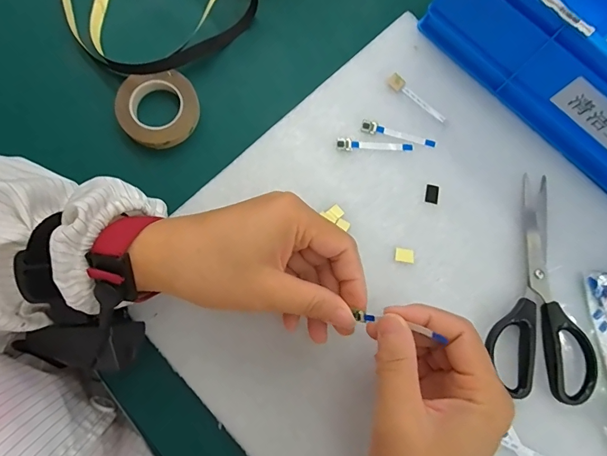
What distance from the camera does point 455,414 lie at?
8.42 inches

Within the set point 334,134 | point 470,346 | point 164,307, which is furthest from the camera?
point 334,134

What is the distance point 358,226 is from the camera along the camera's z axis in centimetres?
30.6

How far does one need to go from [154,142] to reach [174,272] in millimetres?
136

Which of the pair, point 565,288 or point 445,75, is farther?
point 445,75

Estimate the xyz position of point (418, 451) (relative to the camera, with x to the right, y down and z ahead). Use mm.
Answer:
(59, 115, 208)

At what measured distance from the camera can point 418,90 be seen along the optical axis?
0.331m

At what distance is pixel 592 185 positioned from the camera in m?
0.325

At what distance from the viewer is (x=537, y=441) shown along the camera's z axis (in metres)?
0.286

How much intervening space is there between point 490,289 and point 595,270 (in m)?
0.079

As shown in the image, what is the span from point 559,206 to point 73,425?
1.218ft

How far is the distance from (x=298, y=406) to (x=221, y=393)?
5.5cm

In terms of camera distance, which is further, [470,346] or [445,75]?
[445,75]

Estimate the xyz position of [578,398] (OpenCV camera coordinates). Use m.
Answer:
(0.190, 0.118, 0.281)

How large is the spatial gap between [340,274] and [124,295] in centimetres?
12.6

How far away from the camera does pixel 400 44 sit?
1.105 feet

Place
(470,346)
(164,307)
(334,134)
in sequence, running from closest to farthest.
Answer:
(470,346), (164,307), (334,134)

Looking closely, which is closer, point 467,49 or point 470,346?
point 470,346

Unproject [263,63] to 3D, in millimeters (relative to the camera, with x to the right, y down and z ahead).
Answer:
(-34, -141, 343)

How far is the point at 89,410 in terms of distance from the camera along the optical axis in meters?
0.276

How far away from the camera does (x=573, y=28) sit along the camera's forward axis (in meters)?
0.258

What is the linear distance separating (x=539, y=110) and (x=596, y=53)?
0.065 m

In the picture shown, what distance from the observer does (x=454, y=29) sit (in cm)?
32.2
